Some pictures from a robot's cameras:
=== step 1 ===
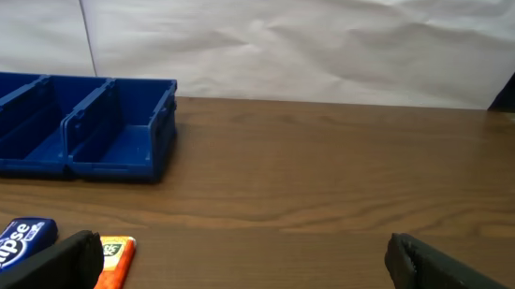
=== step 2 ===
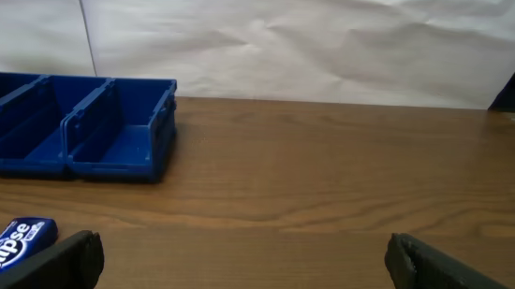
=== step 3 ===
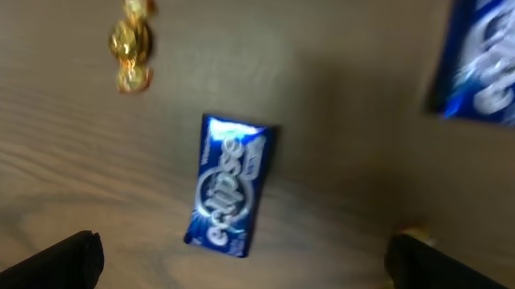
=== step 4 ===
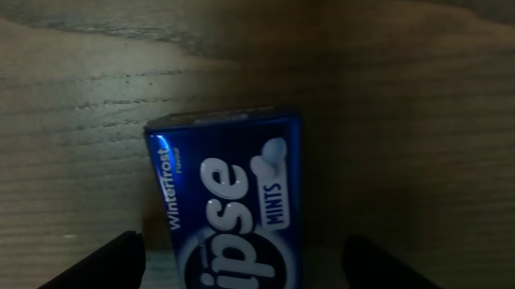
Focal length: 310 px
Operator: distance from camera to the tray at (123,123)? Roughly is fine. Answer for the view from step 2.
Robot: ~44 cm
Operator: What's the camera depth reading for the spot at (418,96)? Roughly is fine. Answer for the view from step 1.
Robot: ~56 cm
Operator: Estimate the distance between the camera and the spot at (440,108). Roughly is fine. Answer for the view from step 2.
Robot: ~57 cm
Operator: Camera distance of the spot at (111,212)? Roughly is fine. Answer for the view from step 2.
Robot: ~31 cm
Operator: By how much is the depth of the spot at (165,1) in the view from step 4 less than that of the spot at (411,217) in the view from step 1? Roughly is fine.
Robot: 24 cm
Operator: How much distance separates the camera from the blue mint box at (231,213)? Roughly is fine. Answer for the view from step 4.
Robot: ~8 cm
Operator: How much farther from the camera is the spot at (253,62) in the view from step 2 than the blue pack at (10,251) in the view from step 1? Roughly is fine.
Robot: 29 cm
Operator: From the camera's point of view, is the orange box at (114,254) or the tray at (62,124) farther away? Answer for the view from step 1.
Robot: the tray
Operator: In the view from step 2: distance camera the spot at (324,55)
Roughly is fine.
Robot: ~52 cm
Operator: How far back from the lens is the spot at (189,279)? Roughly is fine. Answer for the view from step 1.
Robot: ~26 cm
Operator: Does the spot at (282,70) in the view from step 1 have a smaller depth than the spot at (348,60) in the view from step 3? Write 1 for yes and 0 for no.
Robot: 0
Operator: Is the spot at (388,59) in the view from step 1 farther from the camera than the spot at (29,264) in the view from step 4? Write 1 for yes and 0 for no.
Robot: 1
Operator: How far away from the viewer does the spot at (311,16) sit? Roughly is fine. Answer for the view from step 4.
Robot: ~9 cm
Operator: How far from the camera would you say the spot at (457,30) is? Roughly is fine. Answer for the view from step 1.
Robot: ~50 cm
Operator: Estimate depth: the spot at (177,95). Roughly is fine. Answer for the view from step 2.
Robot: ~55 cm
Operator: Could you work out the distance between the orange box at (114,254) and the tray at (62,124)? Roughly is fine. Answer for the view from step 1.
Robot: ~15 cm
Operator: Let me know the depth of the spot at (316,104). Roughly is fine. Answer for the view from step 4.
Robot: ~10 cm
